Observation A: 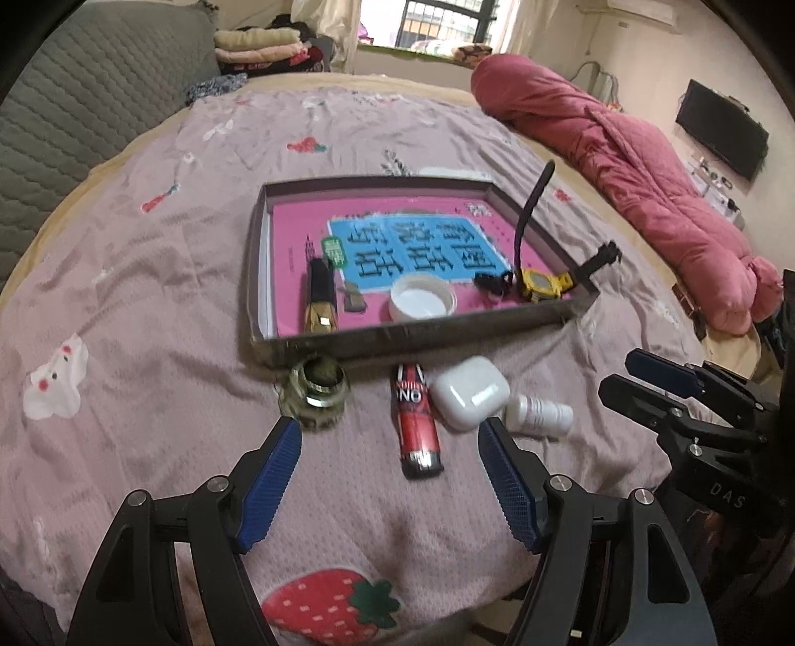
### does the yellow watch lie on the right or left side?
Right

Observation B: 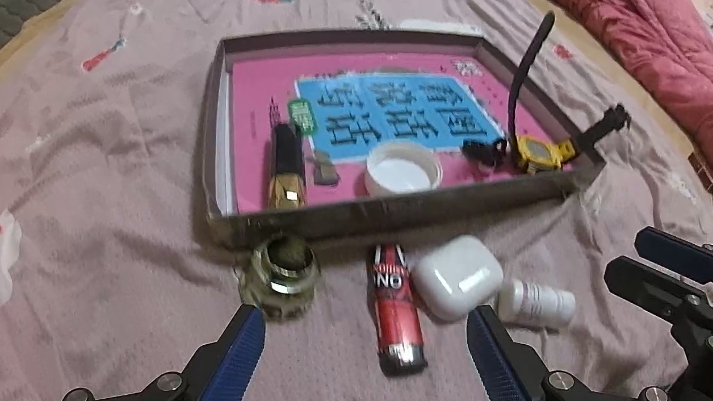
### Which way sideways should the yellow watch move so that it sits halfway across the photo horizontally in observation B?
Left

